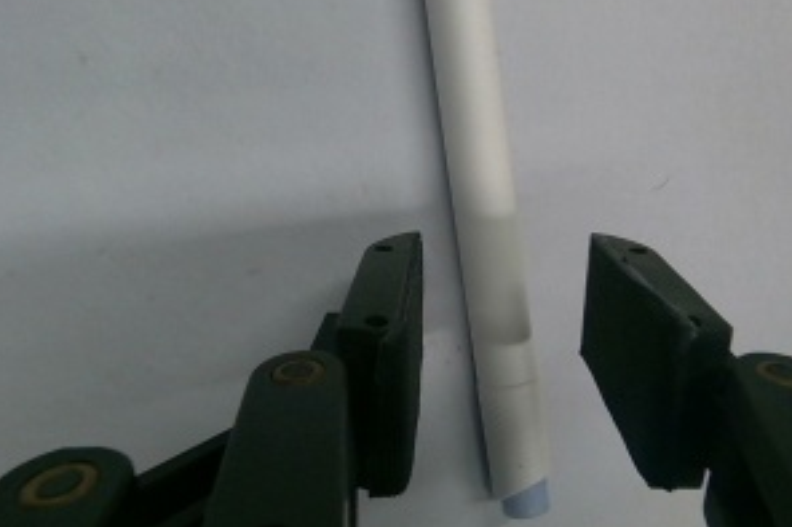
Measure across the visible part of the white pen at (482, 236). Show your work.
Actual size ≈ 1.3 cm
Edge pixels: (458, 240), (519, 232)
Apparent size = √((519 − 458)² + (240 − 232)²) = 62 px
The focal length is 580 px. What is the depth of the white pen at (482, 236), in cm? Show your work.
Depth = focal length × actual size ÷ apparent size = 580 × 1.3 ÷ 62 = 12.2 cm
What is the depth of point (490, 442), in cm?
12.2
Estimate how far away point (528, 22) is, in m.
0.129
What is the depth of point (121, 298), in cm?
9.2
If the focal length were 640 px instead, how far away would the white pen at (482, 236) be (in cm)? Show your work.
Depth = focal length × actual size ÷ apparent size = 640 × 1.3 ÷ 62 = 13.4 cm
